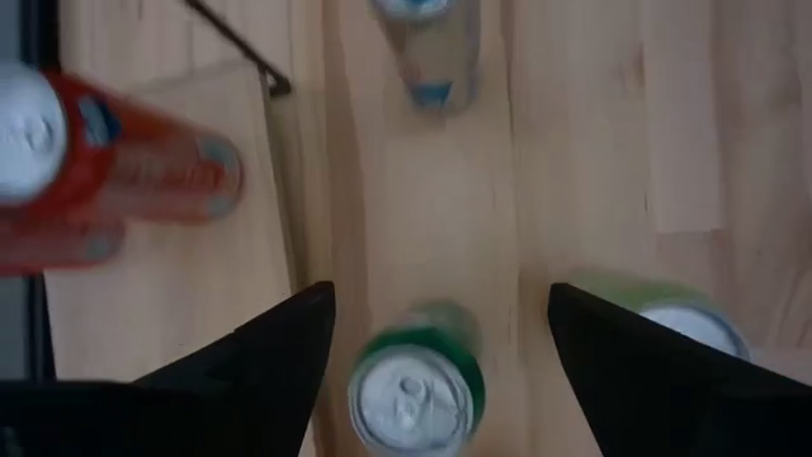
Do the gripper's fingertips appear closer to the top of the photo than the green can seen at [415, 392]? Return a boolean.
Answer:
true
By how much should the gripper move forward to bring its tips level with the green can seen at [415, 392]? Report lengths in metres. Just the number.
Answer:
0.042
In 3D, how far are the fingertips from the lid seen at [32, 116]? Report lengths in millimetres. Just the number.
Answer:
174
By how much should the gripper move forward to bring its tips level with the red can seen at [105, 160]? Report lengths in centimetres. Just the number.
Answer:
7.6
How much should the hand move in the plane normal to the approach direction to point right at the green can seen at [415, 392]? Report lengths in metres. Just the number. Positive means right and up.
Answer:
[-0.007, -0.067]
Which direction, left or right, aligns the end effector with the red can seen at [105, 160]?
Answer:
left
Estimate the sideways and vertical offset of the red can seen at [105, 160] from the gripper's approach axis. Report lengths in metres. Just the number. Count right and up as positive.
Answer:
[-0.139, 0.025]
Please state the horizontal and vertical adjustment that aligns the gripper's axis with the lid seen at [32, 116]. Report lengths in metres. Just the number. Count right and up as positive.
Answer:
[-0.155, 0.044]
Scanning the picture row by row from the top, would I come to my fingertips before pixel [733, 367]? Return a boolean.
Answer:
true
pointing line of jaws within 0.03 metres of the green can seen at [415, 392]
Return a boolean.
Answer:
false
